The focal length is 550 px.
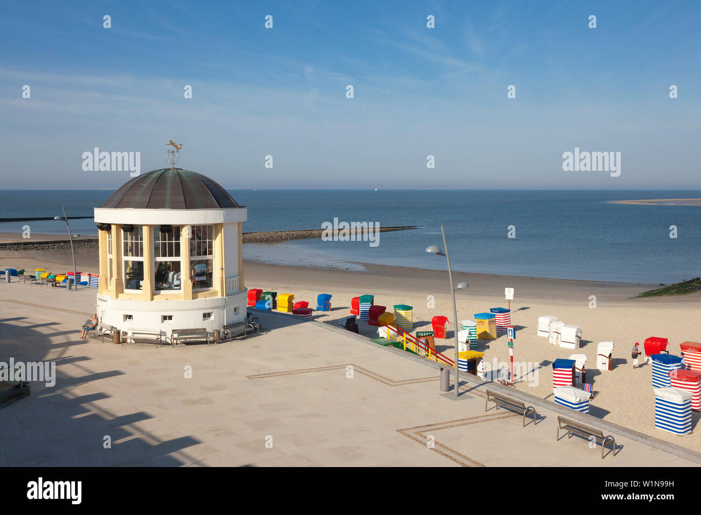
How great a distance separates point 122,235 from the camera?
65.8ft

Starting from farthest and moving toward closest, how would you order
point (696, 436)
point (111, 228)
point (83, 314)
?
point (83, 314), point (111, 228), point (696, 436)

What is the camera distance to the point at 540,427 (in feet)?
42.3

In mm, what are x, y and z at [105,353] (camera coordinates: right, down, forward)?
(-8354, 3288, 18875)

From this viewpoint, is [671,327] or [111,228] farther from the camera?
[671,327]

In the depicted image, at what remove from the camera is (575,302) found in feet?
123

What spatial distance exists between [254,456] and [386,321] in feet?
53.2

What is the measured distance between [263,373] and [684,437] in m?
11.9

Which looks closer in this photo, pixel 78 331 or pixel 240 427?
pixel 240 427

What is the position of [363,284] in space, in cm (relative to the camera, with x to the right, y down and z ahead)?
(111, 223, 4622)

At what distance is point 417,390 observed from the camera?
1545 cm

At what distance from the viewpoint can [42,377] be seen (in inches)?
642

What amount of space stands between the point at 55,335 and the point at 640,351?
78.7ft

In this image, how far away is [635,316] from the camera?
3097cm

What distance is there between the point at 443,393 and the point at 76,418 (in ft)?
30.6

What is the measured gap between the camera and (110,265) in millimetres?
20703

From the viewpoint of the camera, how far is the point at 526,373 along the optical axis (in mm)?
20641

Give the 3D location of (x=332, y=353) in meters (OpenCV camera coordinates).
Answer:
(-0.61, 3.33, 19.09)

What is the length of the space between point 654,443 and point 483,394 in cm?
440

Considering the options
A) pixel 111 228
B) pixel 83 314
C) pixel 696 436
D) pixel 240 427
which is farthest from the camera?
pixel 83 314

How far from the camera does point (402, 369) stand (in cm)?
1742

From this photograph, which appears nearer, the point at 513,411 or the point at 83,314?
the point at 513,411
